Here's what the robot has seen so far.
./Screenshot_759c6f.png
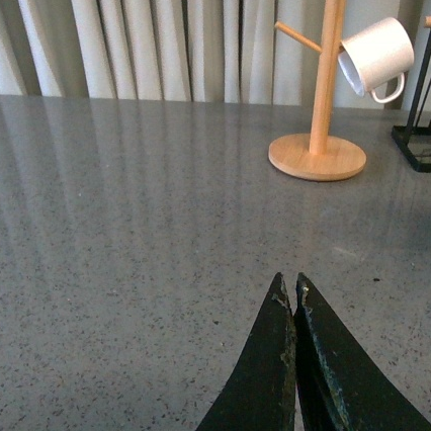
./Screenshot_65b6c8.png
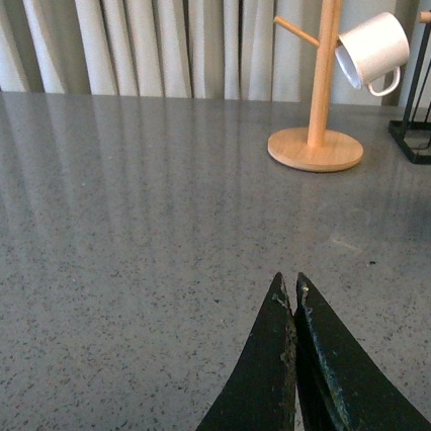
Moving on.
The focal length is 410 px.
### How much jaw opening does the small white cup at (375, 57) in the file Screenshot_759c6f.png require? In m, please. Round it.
0.09 m

